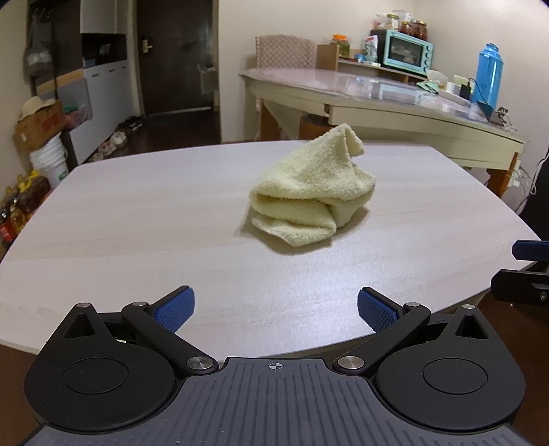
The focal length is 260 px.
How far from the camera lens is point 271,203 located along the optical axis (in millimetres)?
250

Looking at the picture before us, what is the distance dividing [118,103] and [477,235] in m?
3.196

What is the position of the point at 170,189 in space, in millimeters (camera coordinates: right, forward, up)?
(-141, 324, 50)

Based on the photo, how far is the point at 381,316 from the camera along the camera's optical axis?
0.110 meters

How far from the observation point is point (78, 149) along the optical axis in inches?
62.50

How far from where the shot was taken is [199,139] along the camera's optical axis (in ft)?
7.343

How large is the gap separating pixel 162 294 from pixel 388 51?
1998 mm

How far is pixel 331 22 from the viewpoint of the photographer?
1.432 m

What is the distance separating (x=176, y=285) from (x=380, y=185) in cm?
29.6

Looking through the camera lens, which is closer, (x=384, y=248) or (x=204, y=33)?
(x=384, y=248)

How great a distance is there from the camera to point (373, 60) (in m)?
1.487

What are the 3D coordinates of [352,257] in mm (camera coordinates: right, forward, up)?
(73, 233, -28)

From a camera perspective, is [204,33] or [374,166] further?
[204,33]

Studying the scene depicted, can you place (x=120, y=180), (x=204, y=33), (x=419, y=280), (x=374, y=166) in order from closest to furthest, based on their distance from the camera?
(x=419, y=280), (x=120, y=180), (x=374, y=166), (x=204, y=33)

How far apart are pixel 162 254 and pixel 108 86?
9.268ft

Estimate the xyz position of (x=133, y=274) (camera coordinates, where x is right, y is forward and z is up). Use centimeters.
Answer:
(-12.9, 20.6, -4.4)

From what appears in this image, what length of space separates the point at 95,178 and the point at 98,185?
3.5 cm

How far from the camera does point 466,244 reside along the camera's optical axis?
0.248 m

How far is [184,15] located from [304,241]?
3502mm

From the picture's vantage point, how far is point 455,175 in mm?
399

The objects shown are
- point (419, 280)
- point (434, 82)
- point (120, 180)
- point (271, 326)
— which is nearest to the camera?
point (271, 326)

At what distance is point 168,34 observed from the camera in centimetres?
235.2

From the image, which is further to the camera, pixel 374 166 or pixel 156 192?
pixel 374 166
